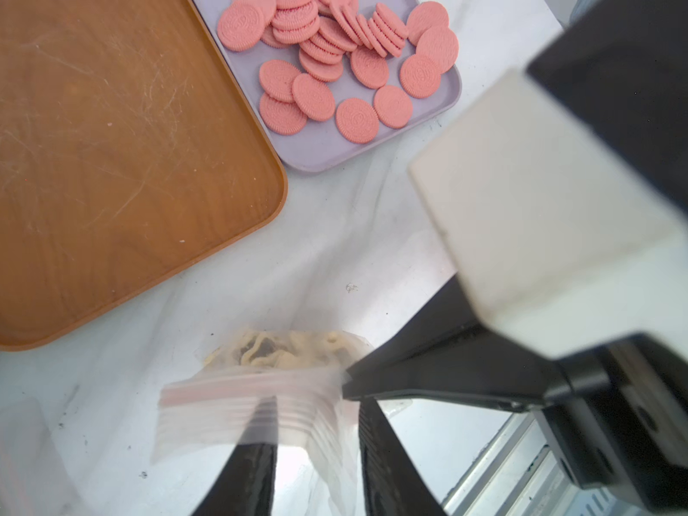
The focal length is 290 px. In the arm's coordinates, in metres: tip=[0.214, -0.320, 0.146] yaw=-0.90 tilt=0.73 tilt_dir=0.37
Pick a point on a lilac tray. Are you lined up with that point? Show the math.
Lilac tray: pixel (323, 152)
Going straight down, the gripper lands at: (275, 361)
Gap right in the image ≈ 0.037 m
Gap up in the image ≈ 0.167 m
Image right, in the arm's axes = (cos(yaw), sin(yaw)) = (cos(-0.90), sin(-0.90)) = (0.622, -0.783)
Image up, in the arm's axes = (-sin(yaw), cos(yaw)) = (0.783, 0.622)
Move = gap right · image right + gap up · image up = 0.037 · (0.622, -0.783) + 0.167 · (0.783, 0.622) = (0.154, 0.075) m
Goal = tip + move = (0.214, -0.320) + (0.154, 0.075) = (0.368, -0.245) m
Length of the move = √(0.154² + 0.075²) = 0.171 m
Lined up (within 0.02 m)? 0.171 ≥ 0.02, so no
